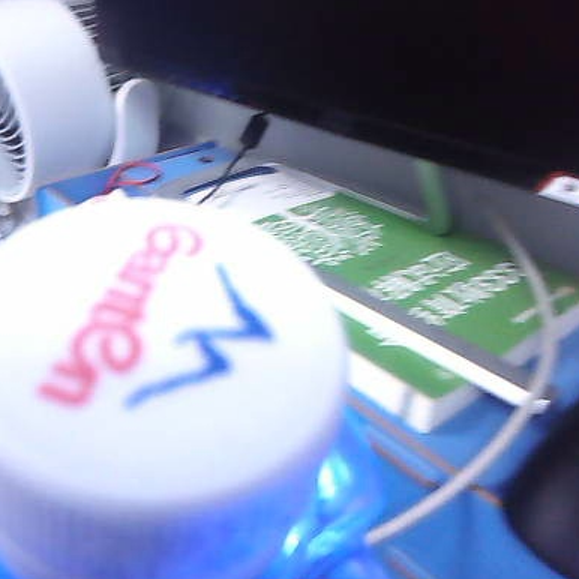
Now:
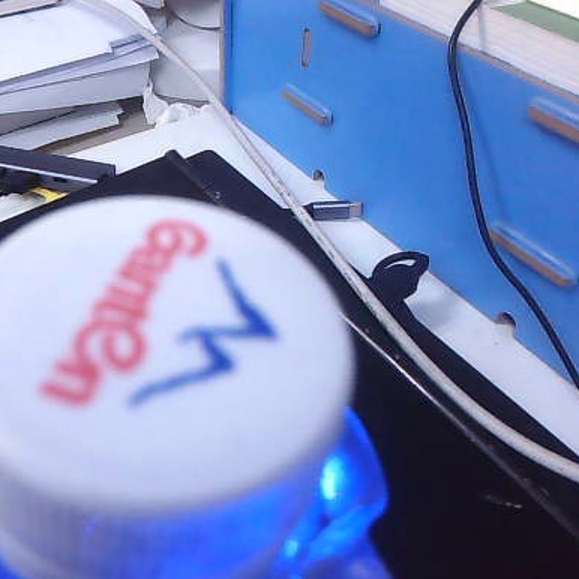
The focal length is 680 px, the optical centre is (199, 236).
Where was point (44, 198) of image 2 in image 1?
out of view
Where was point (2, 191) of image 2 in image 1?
out of view
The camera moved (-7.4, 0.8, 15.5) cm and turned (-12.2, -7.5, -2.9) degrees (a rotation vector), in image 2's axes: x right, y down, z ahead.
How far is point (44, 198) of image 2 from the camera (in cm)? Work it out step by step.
Same point in image 1: out of view, so can't triangulate
Depth by eye: about 40.1 cm
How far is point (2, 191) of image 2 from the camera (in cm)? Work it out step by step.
Same point in image 1: out of view, so can't triangulate
Depth by eye: about 40.0 cm
